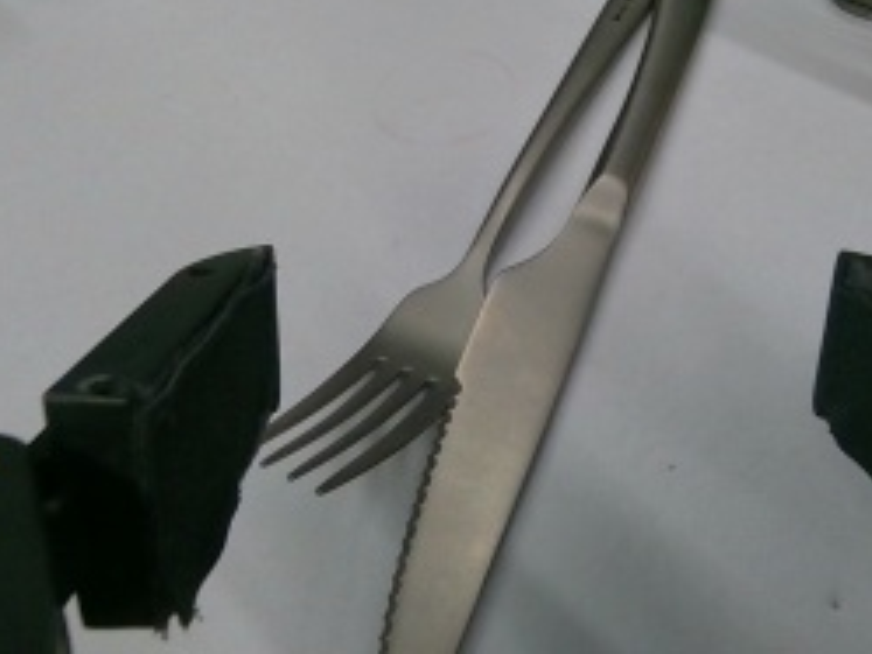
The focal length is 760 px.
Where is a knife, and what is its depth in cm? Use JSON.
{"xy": [541, 295], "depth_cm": 16.3}
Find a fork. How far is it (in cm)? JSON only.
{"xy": [397, 372], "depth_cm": 15.4}
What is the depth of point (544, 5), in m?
0.227
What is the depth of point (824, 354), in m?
0.097
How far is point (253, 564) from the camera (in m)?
0.135
